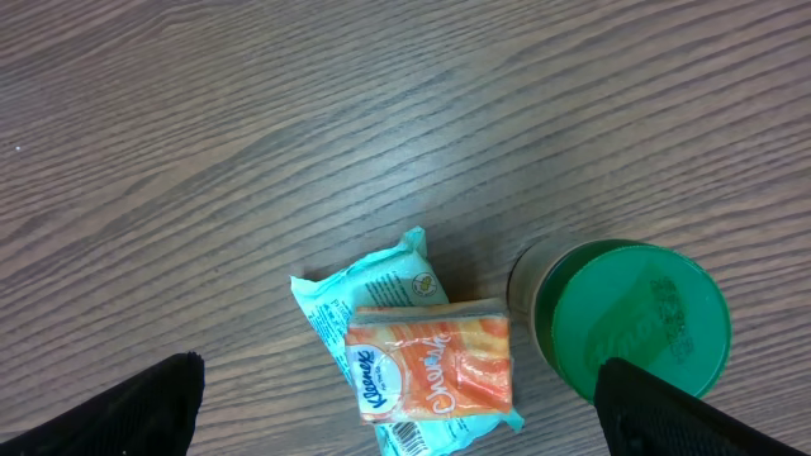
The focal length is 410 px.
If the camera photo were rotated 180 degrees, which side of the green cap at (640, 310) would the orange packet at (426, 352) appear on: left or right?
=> right
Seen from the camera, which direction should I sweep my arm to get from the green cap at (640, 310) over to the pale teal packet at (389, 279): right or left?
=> left
